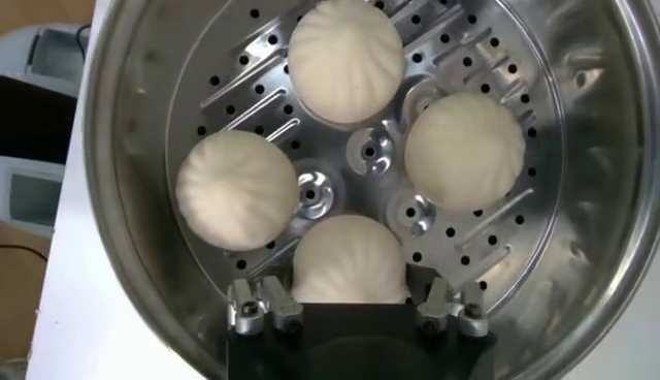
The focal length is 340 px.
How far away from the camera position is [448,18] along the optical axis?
0.759ft

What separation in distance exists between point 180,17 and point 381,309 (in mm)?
197

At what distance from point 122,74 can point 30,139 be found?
0.824 m

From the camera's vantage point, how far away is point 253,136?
8.17 inches

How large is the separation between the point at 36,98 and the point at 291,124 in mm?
831

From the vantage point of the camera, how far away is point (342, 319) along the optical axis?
6.01 inches

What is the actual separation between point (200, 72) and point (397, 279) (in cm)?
19.3

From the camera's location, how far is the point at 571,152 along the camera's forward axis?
8.45 inches

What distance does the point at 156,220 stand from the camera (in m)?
0.201

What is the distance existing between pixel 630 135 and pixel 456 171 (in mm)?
88

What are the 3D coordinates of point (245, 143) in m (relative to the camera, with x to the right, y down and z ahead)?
(-0.052, -0.030, 0.202)

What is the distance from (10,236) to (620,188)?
1533mm

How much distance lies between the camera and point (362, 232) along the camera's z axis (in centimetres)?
23.0

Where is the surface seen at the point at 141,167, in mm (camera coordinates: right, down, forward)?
(-111, -15, 196)

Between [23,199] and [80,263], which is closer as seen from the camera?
[80,263]

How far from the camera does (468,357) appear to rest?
134mm

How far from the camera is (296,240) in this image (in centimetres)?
24.1

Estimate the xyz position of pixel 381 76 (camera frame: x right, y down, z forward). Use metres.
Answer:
(0.029, -0.071, 0.207)

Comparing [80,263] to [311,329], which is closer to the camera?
[311,329]

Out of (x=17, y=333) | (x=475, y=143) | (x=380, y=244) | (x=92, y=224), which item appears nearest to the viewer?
(x=475, y=143)

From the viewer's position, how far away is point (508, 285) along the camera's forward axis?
9.46 inches

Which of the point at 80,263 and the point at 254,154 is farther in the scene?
the point at 80,263

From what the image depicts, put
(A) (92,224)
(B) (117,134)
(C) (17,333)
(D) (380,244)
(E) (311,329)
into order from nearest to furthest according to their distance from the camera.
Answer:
(E) (311,329) → (B) (117,134) → (D) (380,244) → (A) (92,224) → (C) (17,333)
